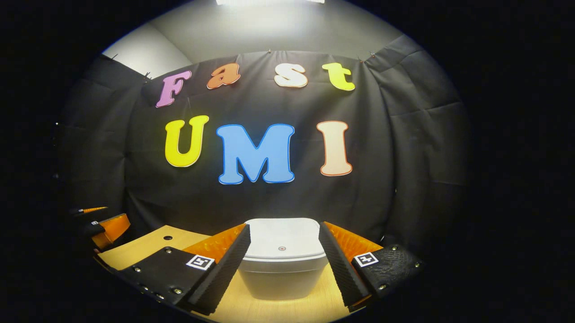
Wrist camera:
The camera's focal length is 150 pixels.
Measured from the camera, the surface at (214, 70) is 0.617 meters away.
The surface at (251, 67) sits 0.631 meters from the camera.
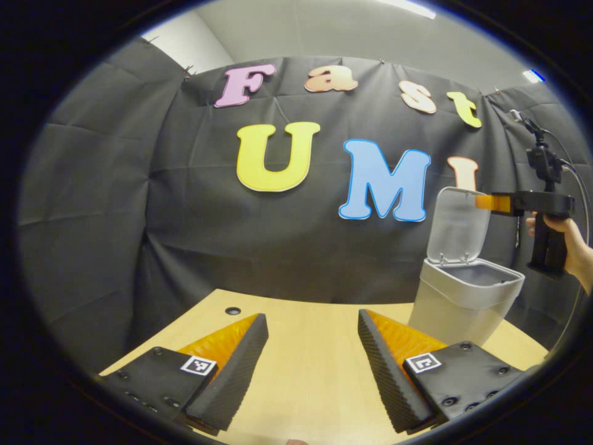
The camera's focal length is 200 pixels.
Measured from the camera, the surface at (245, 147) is 0.782 meters away.
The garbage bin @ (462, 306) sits 0.243 meters from the camera.
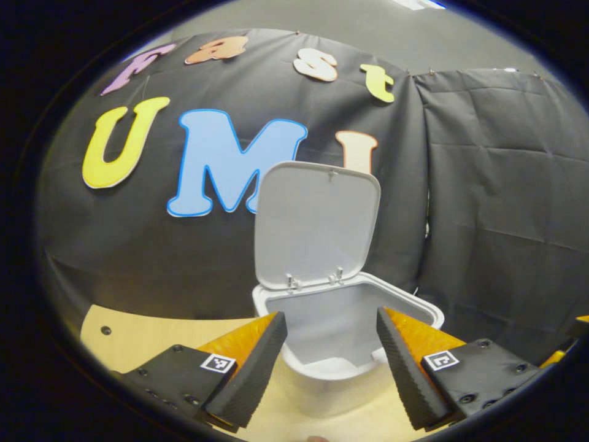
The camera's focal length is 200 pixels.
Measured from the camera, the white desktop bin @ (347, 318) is 0.388 meters away.
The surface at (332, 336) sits 0.393 meters from the camera.
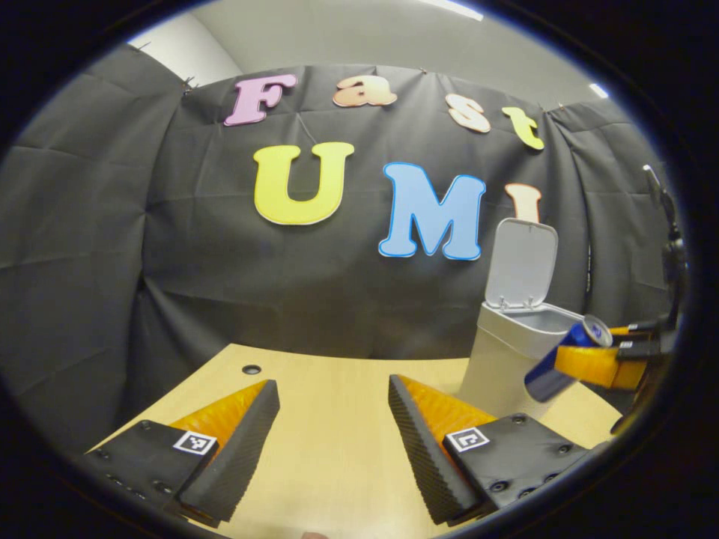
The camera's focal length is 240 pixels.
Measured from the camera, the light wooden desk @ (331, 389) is 0.580 meters away.
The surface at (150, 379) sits 0.704 meters from the camera.
